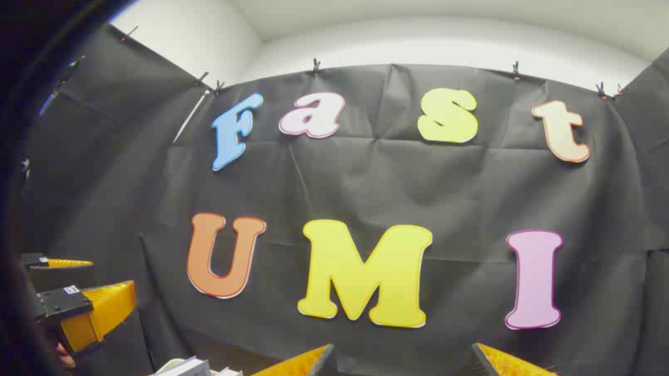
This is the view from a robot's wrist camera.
The distance from the camera to the surface at (539, 304) comes out to 489 mm.
In camera coordinates, the surface at (244, 332) has a depth of 718 mm.
In the real scene, the surface at (268, 151) and the surface at (617, 362) are separated by 1456 mm, point to point.
Ranking the surface at (464, 288) and the surface at (585, 77) by depth, the farther comes out as the surface at (585, 77).
Looking through the camera, the surface at (617, 362) is about 299 mm away.
Relative to the camera, the surface at (268, 151) sits at a depth of 984 mm.
